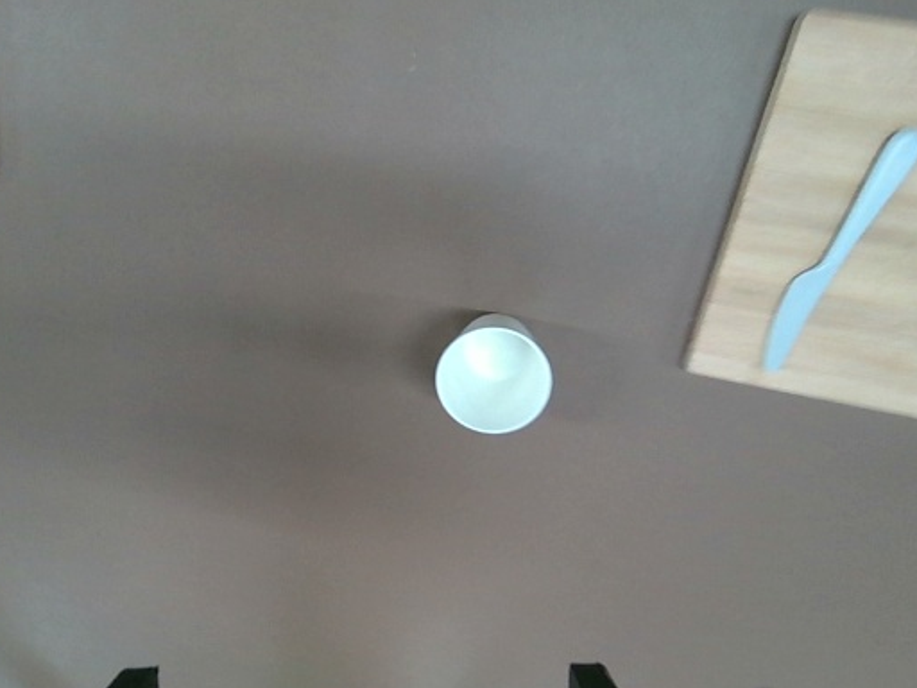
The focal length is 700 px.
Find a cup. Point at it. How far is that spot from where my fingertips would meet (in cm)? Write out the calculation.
Where the fingertips would meet: pixel (365, 676), depth ≈ 16.4 cm
Cup: pixel (491, 375), depth ≈ 49.3 cm
Ahead = object depth - fingertip depth = 49.3 - 16.4 = 32.9 cm
Right of the fingertips ≈ 6.8 cm
Down from the fingertips ≈ -9.4 cm
Straight-line distance = √(ahead² + right² + down²) = √(32.9² + 6.8² + (-9.4)²) = 34.9 cm
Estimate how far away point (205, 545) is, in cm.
66.0
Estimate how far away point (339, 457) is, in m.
0.603
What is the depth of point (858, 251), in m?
0.471
